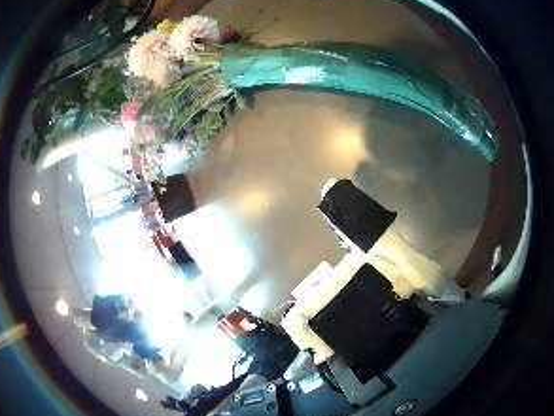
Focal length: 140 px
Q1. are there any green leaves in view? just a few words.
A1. yes, near the upper left

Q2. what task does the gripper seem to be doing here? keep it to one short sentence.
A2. it may be arranging flowers or handling the vase, though it isn't holding either yet.

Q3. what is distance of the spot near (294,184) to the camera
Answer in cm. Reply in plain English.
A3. 16.3 cm.

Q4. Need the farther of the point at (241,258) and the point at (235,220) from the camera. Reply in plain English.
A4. The point at (241,258) is deeper.

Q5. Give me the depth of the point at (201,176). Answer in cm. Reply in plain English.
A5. That's 27.1 cm.

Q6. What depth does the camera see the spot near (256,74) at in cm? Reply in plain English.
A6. Around 9.7 cm.

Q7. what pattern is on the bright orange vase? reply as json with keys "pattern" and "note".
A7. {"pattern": null, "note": "the vase isn't orange, it's teal green and looks like plain see-through glass"}

